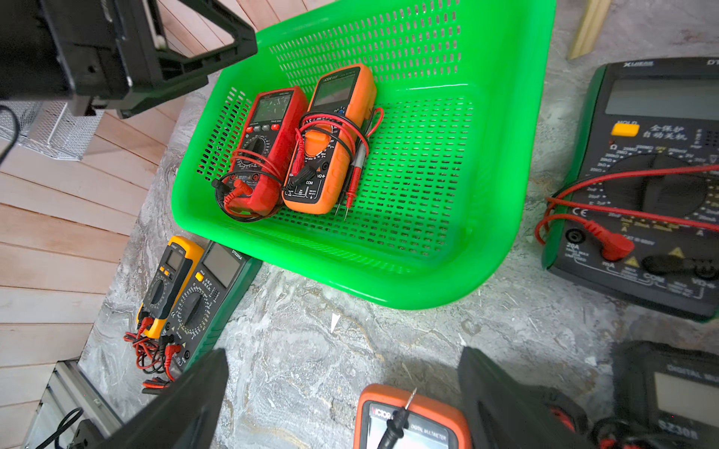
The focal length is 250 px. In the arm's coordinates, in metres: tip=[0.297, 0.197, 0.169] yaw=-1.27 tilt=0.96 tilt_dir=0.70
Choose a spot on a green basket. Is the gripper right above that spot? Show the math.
Green basket: pixel (447, 217)
Spot straight below the gripper: (431, 347)
Gap right in the picture: about 0.029 m
Gap up in the picture: about 0.108 m
Picture right, in the arm's axes = (cos(yaw), sin(yaw)) = (cos(-1.27), sin(-1.27)) = (0.296, -0.955)
Picture up, in the arm's axes = (-sin(yaw), cos(yaw)) = (0.955, 0.296)
Move = gap right * picture right + gap up * picture up = 0.029 * (0.296, -0.955) + 0.108 * (0.955, 0.296) = (0.112, 0.004) m
Target = tip + move = (0.297, 0.197) + (0.112, 0.004) = (0.409, 0.201) m
Distance to move = sqrt(0.112^2 + 0.004^2) = 0.112 m
Lined up (within 0.02 m)? 0.112 >= 0.02, so no
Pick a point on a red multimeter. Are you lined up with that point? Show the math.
Red multimeter: pixel (268, 144)
Spot straight below the gripper: (431, 347)
Gap right in the picture: about -0.162 m
Gap up in the picture: about 0.217 m
Picture right, in the arm's axes = (cos(yaw), sin(yaw)) = (cos(-1.27), sin(-1.27)) = (0.296, -0.955)
Picture up, in the arm's axes = (-sin(yaw), cos(yaw)) = (0.955, 0.296)
Move = gap right * picture right + gap up * picture up = -0.162 * (0.296, -0.955) + 0.217 * (0.955, 0.296) = (0.159, 0.219) m
Target = tip + move = (0.297, 0.197) + (0.159, 0.219) = (0.456, 0.416) m
Distance to move = sqrt(0.159^2 + 0.219^2) = 0.271 m
Lined up (within 0.02 m)? 0.271 >= 0.02, so no
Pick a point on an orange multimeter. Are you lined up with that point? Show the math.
Orange multimeter: pixel (330, 147)
Spot straight below the gripper: (431, 347)
Gap right in the picture: about -0.075 m
Gap up in the picture: about 0.188 m
Picture right, in the arm's axes = (cos(yaw), sin(yaw)) = (cos(-1.27), sin(-1.27)) = (0.296, -0.955)
Picture up, in the arm's axes = (-sin(yaw), cos(yaw)) = (0.955, 0.296)
Move = gap right * picture right + gap up * picture up = -0.075 * (0.296, -0.955) + 0.188 * (0.955, 0.296) = (0.157, 0.127) m
Target = tip + move = (0.297, 0.197) + (0.157, 0.127) = (0.454, 0.324) m
Distance to move = sqrt(0.157^2 + 0.127^2) = 0.202 m
Lined up (within 0.02 m)? 0.202 >= 0.02, so no
